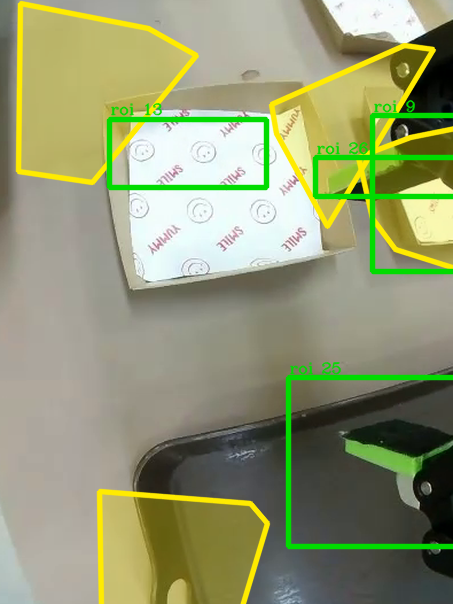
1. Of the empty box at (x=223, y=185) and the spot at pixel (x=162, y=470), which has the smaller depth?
the spot at pixel (x=162, y=470)
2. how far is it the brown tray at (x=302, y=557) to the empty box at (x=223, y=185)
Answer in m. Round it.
0.27 m
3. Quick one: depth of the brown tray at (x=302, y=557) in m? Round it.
0.25 m
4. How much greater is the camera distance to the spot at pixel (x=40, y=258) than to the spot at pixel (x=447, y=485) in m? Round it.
0.18 m
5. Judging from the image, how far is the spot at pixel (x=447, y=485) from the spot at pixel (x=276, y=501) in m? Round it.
0.20 m
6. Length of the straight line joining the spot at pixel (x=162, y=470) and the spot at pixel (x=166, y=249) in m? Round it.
0.14 m
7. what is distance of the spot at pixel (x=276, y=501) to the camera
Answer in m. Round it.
0.25 m
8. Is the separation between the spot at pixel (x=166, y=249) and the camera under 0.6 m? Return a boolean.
true
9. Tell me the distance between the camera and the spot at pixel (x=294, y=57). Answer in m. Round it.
0.31 m
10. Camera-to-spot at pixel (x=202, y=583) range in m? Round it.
0.24 m
